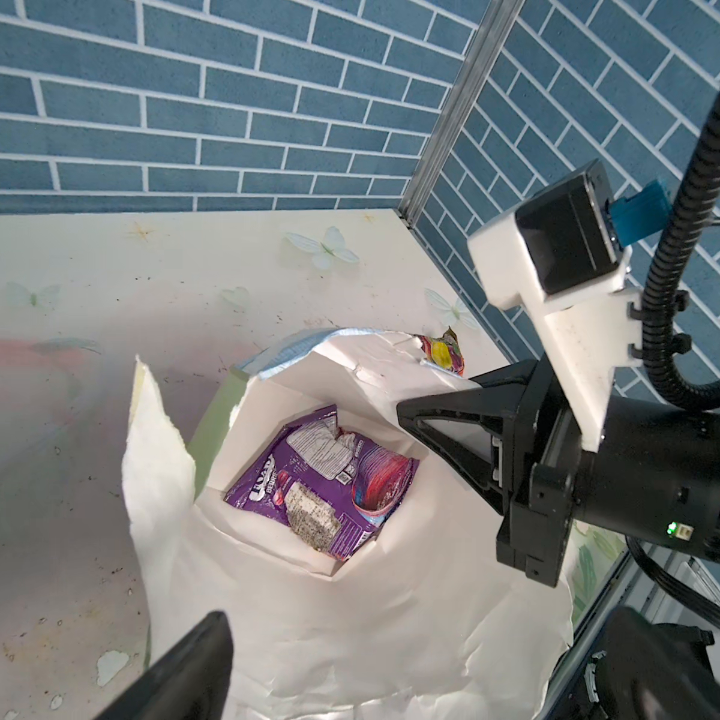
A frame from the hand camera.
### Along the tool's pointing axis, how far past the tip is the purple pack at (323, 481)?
About 0.22 metres.

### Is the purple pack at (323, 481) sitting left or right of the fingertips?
Left.

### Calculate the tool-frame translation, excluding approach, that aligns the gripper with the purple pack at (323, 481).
Left 0.09 metres and down 0.14 metres.

